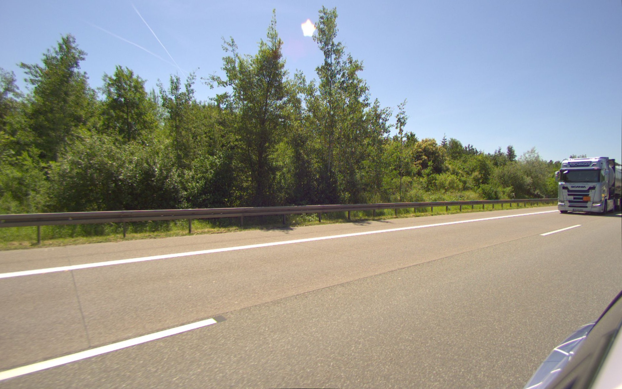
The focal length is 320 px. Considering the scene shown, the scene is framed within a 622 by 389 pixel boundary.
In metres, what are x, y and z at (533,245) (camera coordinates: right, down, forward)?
(6.30, 1.45, 8.94)

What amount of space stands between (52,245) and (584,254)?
42.7 feet

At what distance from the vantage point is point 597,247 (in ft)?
28.3

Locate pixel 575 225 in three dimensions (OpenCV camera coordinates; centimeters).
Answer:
(1176, 148, 1409)

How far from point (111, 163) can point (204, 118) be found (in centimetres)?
525

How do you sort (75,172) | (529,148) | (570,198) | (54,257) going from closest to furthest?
(54,257) < (75,172) < (570,198) < (529,148)

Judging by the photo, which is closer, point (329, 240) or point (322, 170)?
point (329, 240)

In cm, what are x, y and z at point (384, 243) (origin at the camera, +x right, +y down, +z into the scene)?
(217, 142, 906)

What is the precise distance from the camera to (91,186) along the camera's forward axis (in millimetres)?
12108

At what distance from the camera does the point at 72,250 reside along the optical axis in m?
7.68

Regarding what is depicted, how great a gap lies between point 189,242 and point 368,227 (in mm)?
6993

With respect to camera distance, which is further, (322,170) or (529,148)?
(529,148)

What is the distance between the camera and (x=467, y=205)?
27.9 metres

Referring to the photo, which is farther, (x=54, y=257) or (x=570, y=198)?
(x=570, y=198)

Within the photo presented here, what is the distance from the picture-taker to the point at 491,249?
833 cm

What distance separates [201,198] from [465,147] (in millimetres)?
76465

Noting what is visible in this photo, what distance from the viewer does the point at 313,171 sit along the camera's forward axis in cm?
1913

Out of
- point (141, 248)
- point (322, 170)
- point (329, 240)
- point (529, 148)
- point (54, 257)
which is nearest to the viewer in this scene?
point (54, 257)

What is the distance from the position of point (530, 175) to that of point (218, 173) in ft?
149

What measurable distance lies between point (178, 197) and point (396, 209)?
11792mm

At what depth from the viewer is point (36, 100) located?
2076 cm

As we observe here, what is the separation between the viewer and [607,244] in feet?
30.2

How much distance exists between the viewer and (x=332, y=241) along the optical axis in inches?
366
